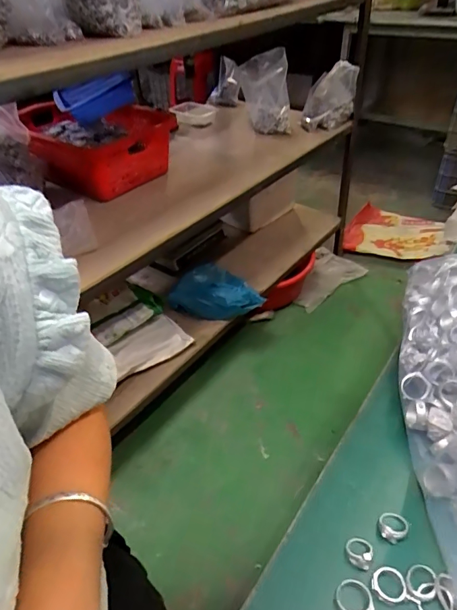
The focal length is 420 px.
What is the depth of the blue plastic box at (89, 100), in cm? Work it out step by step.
Opposite edges: (57, 108), (132, 85)
Real span ~ 23.0 cm
Span in pixels = sqrt((132 - 57)**2 + (108 - 85)**2) = 78 px
Distance = focal length * real span / span in pixels = 420 * 23.0 / 78 = 123.8 cm
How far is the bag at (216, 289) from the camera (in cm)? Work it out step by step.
Opposite edges: (179, 279), (258, 307)
Real span ~ 25.7 cm
Span in pixels = sqrt((258 - 179)**2 + (307 - 279)**2) = 84 px
Distance = focal length * real span / span in pixels = 420 * 25.7 / 84 = 128.5 cm
